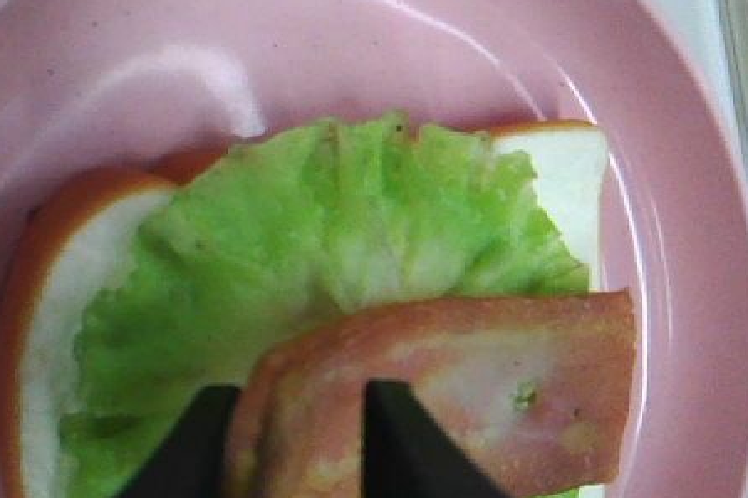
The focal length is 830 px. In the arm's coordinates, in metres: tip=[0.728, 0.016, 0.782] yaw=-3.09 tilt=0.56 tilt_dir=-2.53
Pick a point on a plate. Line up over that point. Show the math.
Plate: at (240, 0)
Where the gripper would land: (298, 442)
Offset right in the image ≈ 0.010 m, ignoring height (the point only appears left of the landing spot because of the viewpoint)
Offset up in the image ≈ 0.071 m
Image right, in the arm's axes = (cos(yaw), sin(yaw)) = (cos(-3.09), sin(-3.09)) = (-0.999, -0.052)
Image up, in the arm's axes = (-sin(yaw), cos(yaw)) = (0.052, -0.999)
Move = offset right * image right + offset up * image up = 0.010 * (-0.999, -0.052) + 0.071 * (0.052, -0.999) = (-0.006, -0.071) m
New position = tip + move = (0.728, 0.016) + (-0.006, -0.071) = (0.722, -0.055) m
Length of the move = sqrt((-0.006)^2 + (-0.071)^2) = 0.071 m
Lined up already (within 0.02 m)? 0.071 >= 0.02, so no
